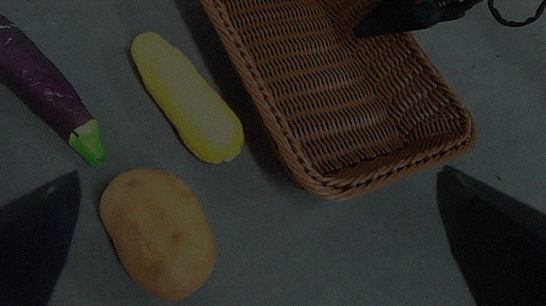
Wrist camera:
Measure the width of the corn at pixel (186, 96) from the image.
The corn at pixel (186, 96): about 4.5 cm.

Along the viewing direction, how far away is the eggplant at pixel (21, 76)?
It's roughly 38.8 cm from the lens.

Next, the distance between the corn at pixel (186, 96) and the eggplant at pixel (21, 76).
roughly 12.1 cm

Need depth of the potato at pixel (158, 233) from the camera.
I'd estimate 33.0 cm.

